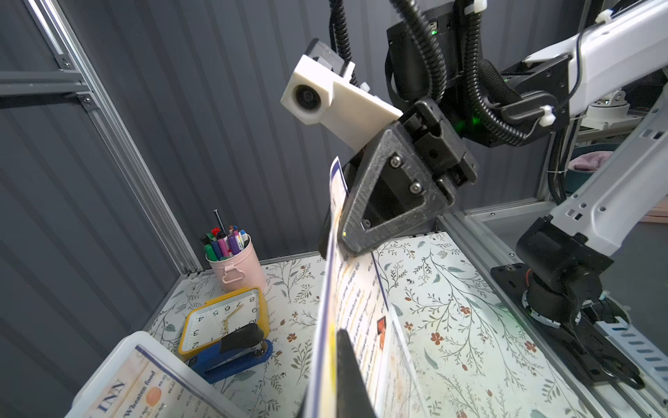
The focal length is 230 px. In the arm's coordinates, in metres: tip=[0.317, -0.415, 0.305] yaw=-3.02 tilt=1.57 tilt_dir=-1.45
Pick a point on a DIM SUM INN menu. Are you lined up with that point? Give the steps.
DIM SUM INN menu: at (353, 307)
Spot straight below the gripper: (334, 340)
Offset right in the picture ~ 0.008 m
Offset up in the picture ~ 0.019 m
Picture right, in the arm's axes = (cos(yaw), sin(yaw)) = (cos(-3.02), sin(-3.02)) = (-0.993, -0.121)
Picture up, in the arm's axes = (-sin(yaw), cos(yaw)) = (0.121, -0.993)
Move = offset right * picture right + offset up * picture up = 0.008 * (-0.993, -0.121) + 0.019 * (0.121, -0.993) = (-0.006, -0.020) m
Goal = tip + move = (0.317, -0.415) + (-0.006, -0.020) = (0.311, -0.435) m
Length of the move = sqrt((-0.006)**2 + (-0.020)**2) = 0.021 m
Lined up (within 0.02 m)? 0.021 >= 0.02, so no
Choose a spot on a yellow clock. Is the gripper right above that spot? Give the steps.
Yellow clock: at (235, 309)
Spot straight below the gripper: (334, 340)
Offset right in the picture ~ -0.244 m
Offset up in the picture ~ 0.263 m
Picture right, in the arm's axes = (cos(yaw), sin(yaw)) = (cos(-3.02), sin(-3.02)) = (-0.993, -0.121)
Picture up, in the arm's axes = (-sin(yaw), cos(yaw)) = (0.121, -0.993)
Move = offset right * picture right + offset up * picture up = -0.244 * (-0.993, -0.121) + 0.263 * (0.121, -0.993) = (0.274, -0.232) m
Goal = tip + move = (0.317, -0.415) + (0.274, -0.232) = (0.591, -0.647) m
Length of the move = sqrt(0.274**2 + (-0.232)**2) = 0.359 m
Lined up (within 0.02 m)? 0.359 >= 0.02, so no
